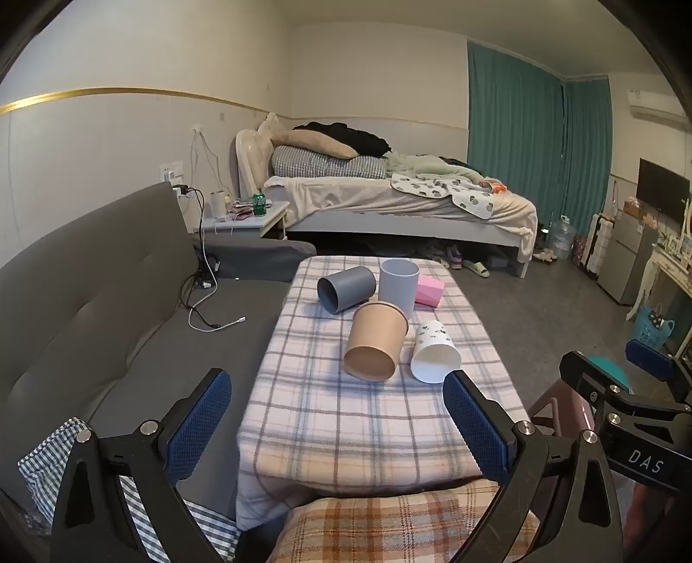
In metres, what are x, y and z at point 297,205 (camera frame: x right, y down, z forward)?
(-0.252, -0.588, 1.640)

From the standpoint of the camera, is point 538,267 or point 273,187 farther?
point 538,267

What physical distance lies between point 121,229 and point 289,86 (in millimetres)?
2712

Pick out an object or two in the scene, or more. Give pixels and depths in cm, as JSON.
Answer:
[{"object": "brown cup", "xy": [375, 341], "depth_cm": 33.6}, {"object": "grey cup", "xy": [398, 288], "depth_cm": 44.1}, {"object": "desk", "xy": [346, 415], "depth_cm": 31.8}, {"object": "white cup", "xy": [434, 351], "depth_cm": 33.8}, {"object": "pink cup", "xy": [428, 290], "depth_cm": 50.7}, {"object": "dark cup", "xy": [345, 289], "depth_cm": 48.6}]

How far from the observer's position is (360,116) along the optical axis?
250.9cm

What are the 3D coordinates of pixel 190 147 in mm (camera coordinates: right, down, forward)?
(-722, -736, 1029)

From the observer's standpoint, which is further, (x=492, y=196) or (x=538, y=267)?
(x=538, y=267)

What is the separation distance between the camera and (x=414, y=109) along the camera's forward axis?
239.0cm

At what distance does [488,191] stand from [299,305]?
170.7 centimetres

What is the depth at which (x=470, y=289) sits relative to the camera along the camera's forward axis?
158.6 cm

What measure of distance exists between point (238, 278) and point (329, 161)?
1.129m

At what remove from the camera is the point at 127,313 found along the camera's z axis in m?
0.629

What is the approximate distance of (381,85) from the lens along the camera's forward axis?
2.277 metres

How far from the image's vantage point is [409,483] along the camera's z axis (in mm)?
238

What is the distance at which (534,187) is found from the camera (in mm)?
2594

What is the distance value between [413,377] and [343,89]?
3145 mm

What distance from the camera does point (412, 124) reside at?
2.486 m

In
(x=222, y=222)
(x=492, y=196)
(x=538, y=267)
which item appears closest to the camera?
(x=222, y=222)
